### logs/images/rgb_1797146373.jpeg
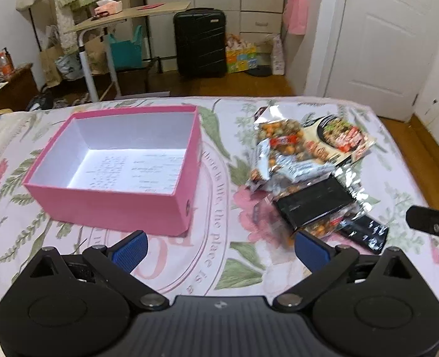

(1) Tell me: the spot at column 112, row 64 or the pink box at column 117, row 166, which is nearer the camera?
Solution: the pink box at column 117, row 166
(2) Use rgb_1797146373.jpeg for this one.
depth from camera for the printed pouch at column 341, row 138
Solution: 44.0cm
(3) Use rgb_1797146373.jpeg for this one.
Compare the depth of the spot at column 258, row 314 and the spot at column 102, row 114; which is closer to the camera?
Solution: the spot at column 258, row 314
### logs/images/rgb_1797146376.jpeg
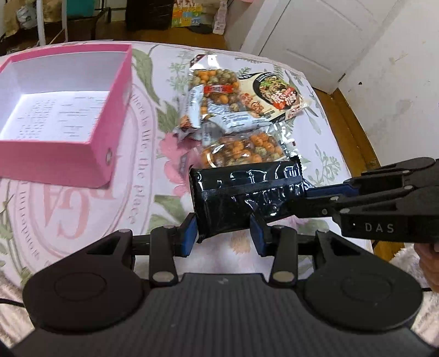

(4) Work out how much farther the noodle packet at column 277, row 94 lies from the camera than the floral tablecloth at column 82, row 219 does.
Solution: 18.6cm
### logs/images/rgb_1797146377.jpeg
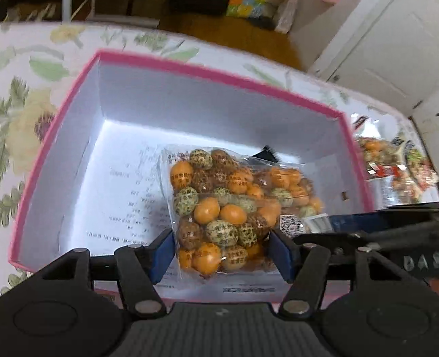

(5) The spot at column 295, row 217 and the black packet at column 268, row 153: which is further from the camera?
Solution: the black packet at column 268, row 153
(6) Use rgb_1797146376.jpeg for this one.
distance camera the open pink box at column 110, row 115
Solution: 22.0cm
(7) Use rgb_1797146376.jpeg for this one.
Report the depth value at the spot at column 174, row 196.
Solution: 27.7cm
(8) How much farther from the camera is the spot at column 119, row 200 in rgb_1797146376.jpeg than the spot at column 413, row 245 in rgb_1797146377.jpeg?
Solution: 16.2cm
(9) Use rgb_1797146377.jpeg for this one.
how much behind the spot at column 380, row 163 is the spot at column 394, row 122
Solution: 17.8cm
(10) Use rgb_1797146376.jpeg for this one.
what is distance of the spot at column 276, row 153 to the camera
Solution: 31.8cm
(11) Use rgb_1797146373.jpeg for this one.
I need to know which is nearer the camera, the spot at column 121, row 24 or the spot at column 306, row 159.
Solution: the spot at column 306, row 159
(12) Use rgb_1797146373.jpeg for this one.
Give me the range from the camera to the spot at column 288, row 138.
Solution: 43.6cm
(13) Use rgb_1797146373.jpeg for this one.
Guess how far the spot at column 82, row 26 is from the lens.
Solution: 77.8cm
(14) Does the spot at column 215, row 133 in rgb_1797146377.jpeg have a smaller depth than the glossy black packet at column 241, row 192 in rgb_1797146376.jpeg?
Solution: no
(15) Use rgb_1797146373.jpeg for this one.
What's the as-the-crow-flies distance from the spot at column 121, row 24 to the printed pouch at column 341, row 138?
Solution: 187.4cm
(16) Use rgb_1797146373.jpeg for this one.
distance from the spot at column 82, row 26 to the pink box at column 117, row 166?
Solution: 87.5cm
